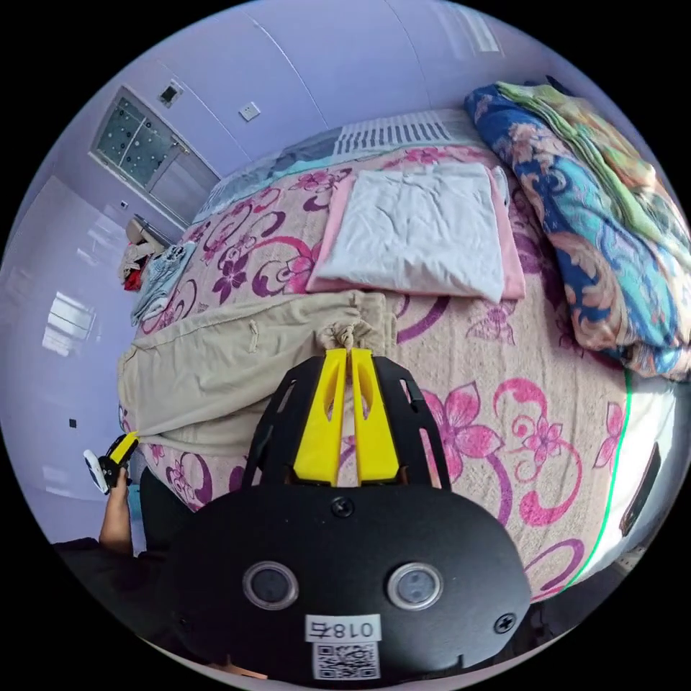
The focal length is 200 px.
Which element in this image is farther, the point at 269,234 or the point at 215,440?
the point at 269,234

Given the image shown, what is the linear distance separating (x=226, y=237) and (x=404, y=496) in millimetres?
741

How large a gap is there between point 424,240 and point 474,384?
207 mm

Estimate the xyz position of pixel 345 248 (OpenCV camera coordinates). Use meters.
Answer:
(0.000, -0.158, 0.292)

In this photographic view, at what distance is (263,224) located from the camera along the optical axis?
1.490 ft

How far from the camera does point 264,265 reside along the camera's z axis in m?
0.396

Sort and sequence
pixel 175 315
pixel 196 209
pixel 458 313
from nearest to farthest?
pixel 458 313
pixel 175 315
pixel 196 209

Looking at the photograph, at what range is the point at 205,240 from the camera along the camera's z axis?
0.600 metres

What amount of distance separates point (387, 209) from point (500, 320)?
260 mm

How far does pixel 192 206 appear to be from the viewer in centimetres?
115.0

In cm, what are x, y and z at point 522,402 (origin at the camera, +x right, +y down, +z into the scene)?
(21.1, 6.1, 18.2)

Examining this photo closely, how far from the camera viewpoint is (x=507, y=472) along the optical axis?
0.164 metres

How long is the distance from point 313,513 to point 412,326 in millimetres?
249

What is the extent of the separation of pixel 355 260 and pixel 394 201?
0.171 metres

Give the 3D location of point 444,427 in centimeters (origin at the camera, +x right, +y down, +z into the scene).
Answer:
(11.3, 8.7, 20.6)

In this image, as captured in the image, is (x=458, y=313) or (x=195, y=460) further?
(x=195, y=460)

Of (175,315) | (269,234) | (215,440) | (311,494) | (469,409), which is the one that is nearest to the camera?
(311,494)

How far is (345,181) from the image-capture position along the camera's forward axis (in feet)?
1.252

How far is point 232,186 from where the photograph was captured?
0.765 metres

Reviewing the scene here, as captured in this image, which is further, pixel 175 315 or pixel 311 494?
pixel 175 315

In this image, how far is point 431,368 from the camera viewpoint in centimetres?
23.3

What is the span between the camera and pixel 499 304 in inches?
8.80

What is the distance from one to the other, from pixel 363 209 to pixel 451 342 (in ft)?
0.941
